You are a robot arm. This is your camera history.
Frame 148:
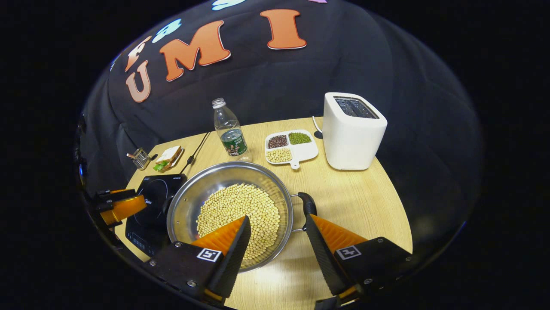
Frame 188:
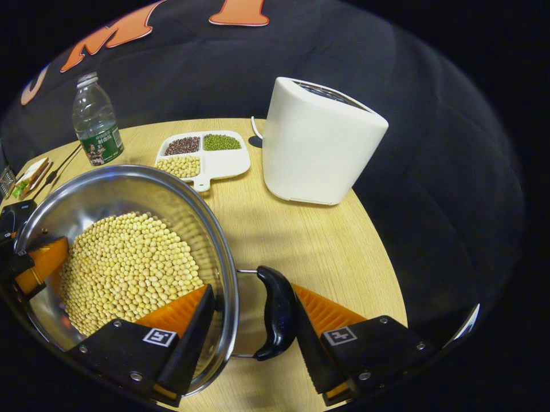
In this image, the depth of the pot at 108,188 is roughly 13 centimetres.
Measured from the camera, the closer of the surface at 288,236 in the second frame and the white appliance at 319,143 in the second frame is the white appliance at 319,143 in the second frame.
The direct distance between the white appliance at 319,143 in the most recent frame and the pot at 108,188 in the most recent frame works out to 22 centimetres.
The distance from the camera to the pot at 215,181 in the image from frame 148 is 29 centimetres.
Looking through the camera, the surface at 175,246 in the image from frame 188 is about 16 centimetres away.
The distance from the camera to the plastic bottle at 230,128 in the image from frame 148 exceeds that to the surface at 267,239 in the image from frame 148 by 10 centimetres.
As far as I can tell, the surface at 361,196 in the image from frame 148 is 24 centimetres from the camera.
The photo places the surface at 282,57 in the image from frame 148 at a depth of 40 centimetres.
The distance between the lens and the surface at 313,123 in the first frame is 51 centimetres.
